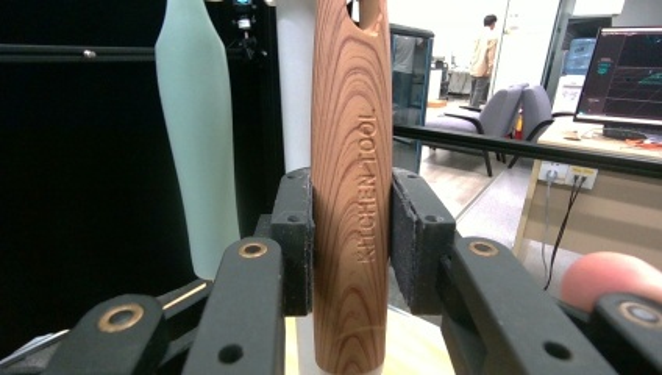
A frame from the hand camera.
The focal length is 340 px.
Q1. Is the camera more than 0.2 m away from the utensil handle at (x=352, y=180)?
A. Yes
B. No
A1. B

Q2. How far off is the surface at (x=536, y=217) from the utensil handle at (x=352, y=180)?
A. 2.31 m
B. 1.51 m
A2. B

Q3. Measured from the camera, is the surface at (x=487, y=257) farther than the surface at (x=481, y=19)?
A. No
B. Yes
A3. A

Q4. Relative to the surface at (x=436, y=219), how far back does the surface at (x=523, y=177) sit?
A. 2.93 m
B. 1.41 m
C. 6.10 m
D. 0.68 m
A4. A

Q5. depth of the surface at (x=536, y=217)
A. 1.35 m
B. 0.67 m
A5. A

